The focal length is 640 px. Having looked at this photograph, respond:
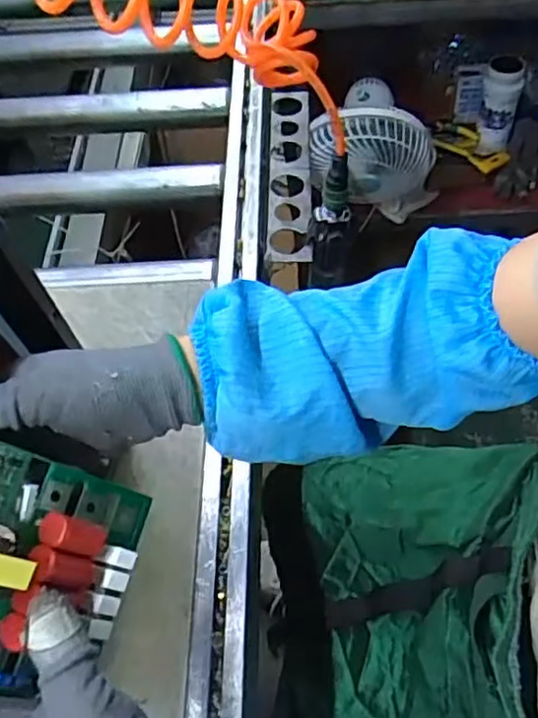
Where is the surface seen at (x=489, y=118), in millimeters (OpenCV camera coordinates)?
(407, -442, 1160)

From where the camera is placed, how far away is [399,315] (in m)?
0.372

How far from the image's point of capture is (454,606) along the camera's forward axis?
0.500m

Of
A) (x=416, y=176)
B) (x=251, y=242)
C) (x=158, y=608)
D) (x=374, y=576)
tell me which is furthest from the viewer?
(x=416, y=176)

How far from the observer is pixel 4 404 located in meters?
0.339

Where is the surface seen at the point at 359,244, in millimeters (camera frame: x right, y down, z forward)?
(168, -209, 1174)

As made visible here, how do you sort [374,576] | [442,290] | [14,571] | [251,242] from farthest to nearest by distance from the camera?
[251,242] → [374,576] → [442,290] → [14,571]

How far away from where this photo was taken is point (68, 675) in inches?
11.99

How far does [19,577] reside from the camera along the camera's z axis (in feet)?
1.019

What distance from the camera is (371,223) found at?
116.1 centimetres

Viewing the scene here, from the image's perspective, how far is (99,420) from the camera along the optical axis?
0.363 meters

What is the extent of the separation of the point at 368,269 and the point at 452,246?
828 millimetres

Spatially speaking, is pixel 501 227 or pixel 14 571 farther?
pixel 501 227

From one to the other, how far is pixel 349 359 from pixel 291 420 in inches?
2.05

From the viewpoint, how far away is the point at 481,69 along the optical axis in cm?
121.7

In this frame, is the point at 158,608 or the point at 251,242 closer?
the point at 158,608

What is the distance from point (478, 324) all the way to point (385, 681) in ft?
1.277

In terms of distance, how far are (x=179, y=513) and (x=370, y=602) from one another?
207mm

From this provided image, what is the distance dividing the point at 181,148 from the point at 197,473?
0.783m

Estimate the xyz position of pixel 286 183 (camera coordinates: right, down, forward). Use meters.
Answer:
(0.022, -0.205, 0.757)

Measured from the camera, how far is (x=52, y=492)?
1.173ft

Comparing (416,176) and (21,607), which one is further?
(416,176)

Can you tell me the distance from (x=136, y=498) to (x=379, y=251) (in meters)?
0.892
